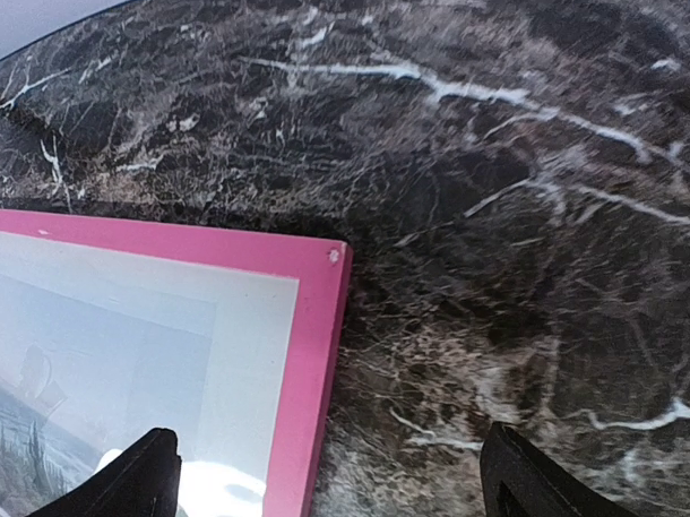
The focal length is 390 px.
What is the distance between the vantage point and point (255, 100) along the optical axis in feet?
0.775

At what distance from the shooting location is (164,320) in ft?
0.674

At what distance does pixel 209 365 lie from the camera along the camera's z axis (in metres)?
0.193

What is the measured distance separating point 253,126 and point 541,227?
7.08 inches

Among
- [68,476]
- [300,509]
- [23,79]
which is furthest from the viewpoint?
[23,79]

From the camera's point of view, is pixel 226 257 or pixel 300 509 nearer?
pixel 300 509

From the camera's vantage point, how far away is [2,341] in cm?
23.7

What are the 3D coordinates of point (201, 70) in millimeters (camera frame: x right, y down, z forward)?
(-106, -141, 254)

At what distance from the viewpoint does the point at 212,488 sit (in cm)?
17.9

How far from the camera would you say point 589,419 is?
15.9 cm

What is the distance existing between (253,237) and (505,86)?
171 millimetres

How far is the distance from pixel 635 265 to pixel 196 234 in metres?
0.242

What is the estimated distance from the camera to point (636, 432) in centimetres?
15.1

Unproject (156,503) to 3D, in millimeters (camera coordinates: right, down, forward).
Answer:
(-48, 64, 79)

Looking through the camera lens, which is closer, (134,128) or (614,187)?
(614,187)

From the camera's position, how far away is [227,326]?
0.196 m

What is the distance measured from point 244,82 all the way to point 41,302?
0.226 metres

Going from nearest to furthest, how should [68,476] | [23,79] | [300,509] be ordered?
[300,509]
[68,476]
[23,79]

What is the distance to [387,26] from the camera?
0.229 meters

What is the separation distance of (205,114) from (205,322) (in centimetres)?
14.3

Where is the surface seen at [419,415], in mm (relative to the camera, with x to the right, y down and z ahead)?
(37, 77, 178)

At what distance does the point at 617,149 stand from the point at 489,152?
82 millimetres

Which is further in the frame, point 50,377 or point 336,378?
point 50,377
